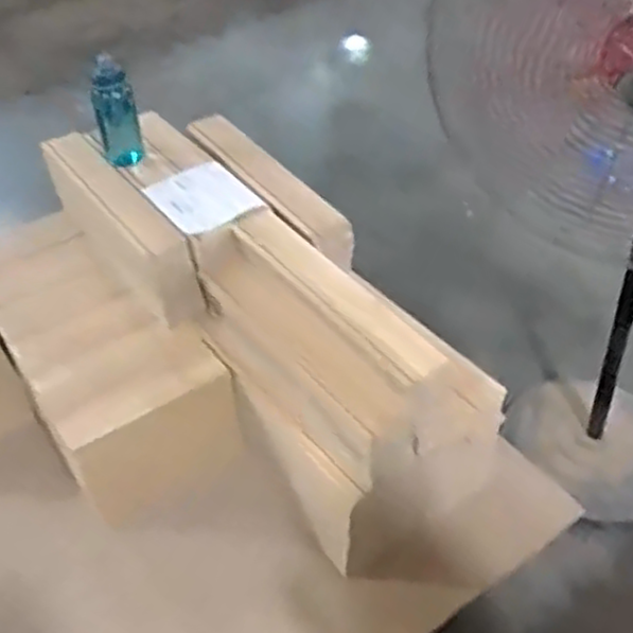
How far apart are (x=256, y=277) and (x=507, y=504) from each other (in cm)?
65.8

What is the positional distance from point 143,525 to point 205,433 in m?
0.198

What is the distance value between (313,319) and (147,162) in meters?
0.561

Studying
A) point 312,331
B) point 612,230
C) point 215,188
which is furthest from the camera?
point 612,230

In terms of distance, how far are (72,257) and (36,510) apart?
24.65 inches

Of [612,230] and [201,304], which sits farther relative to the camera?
[612,230]

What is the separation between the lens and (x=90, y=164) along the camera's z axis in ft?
5.822

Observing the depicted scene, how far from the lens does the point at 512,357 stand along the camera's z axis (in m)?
2.173

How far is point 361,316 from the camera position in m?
1.372

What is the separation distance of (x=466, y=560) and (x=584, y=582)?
0.742ft

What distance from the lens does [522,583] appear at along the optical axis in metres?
1.476

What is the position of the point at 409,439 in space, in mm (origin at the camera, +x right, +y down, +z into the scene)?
(153, 202, 1301)

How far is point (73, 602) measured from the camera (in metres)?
1.394

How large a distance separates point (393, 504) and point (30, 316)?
0.795 m

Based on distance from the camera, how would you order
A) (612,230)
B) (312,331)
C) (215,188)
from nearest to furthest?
(312,331), (215,188), (612,230)

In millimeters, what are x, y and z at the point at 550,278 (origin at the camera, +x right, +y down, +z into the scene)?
(601, -98, 2014)

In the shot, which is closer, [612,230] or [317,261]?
[317,261]

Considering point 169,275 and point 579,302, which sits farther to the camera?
point 579,302

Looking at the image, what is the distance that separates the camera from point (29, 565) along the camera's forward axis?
1.416 metres

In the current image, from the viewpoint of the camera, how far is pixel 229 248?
1.533 metres

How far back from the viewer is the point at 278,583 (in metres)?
1.401

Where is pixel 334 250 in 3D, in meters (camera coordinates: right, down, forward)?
(0.036, -0.131, 1.557)

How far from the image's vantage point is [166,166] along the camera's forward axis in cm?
171.2
